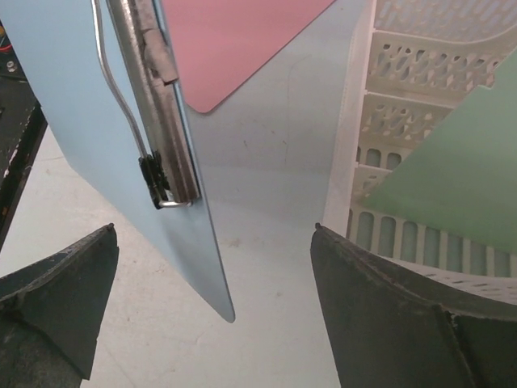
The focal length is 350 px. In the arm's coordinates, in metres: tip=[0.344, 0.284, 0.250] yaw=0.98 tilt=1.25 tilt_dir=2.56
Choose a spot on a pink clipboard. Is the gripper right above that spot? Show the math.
Pink clipboard: at (229, 34)
Spot straight below the gripper: (213, 233)
Offset right in the picture ≈ 0.014 m
Offset up in the picture ≈ 0.342 m
Picture right, in the arm's axes = (cos(yaw), sin(yaw)) = (cos(0.98), sin(0.98)) = (0.557, 0.830)
Picture up, in the arm's axes = (-sin(yaw), cos(yaw)) = (-0.830, 0.557)
Move = offset right · picture right + offset up · picture up = 0.014 · (0.557, 0.830) + 0.342 · (-0.830, 0.557) = (-0.276, 0.202) m
Target = tip + move = (0.344, 0.284) + (-0.276, 0.202) = (0.068, 0.486) m
Length of the move = √((-0.276)² + 0.202²) = 0.342 m
Lined up (within 0.02 m)? 0.342 ≥ 0.02, so no
